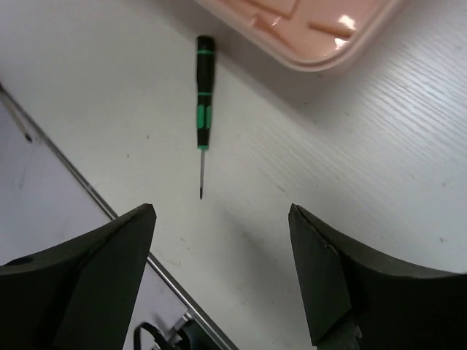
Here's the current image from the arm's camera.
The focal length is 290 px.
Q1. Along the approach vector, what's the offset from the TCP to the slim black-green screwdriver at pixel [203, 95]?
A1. 14.2 centimetres more.

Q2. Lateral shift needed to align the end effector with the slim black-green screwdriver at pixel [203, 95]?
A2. Probably 2.2 centimetres to the left.

